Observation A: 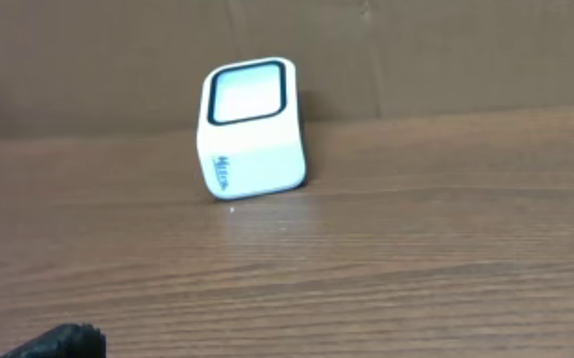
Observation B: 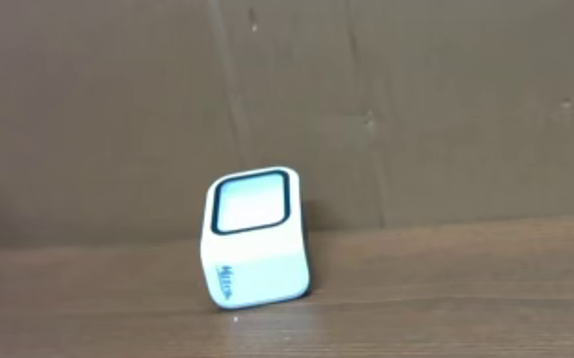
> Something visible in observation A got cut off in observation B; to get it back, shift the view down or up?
Down
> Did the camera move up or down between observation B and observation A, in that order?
Down
